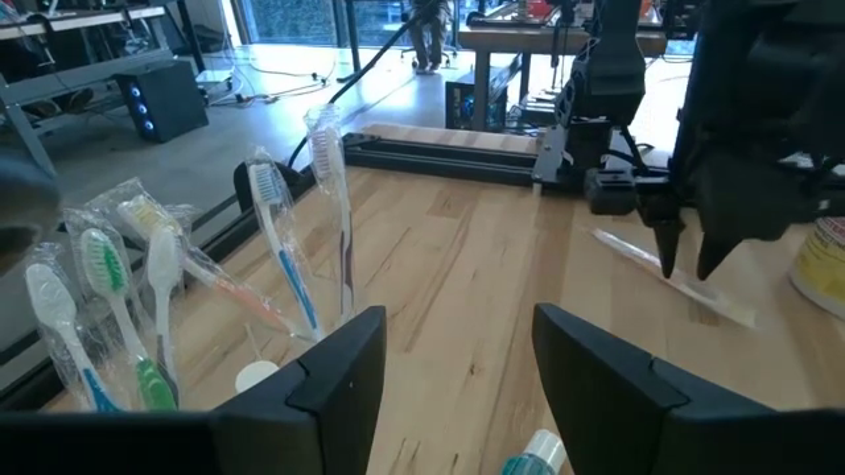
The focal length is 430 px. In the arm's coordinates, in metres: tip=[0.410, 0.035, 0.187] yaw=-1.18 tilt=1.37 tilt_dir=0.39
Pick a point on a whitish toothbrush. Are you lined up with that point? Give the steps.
Whitish toothbrush: at (165, 250)
Going straight down, the gripper lands: below the image
Gap right in the image ≈ -0.144 m
Gap up in the image ≈ 0.099 m
Image right, in the arm's axes = (cos(yaw), sin(yaw)) = (cos(-1.18), sin(-1.18)) = (0.381, -0.925)
Image up, in the arm's axes = (-sin(yaw), cos(yaw)) = (0.925, 0.381)
Move = gap right × image right + gap up × image up = -0.144 × (0.381, -0.925) + 0.099 × (0.925, 0.381) = (0.037, 0.171) m
New position = tip + move = (0.410, 0.035) + (0.037, 0.171) = (0.447, 0.206) m
Length of the move = √(0.037² + 0.171²) = 0.175 m
Lined up (within 0.02 m)? 0.175 ≥ 0.02, so no
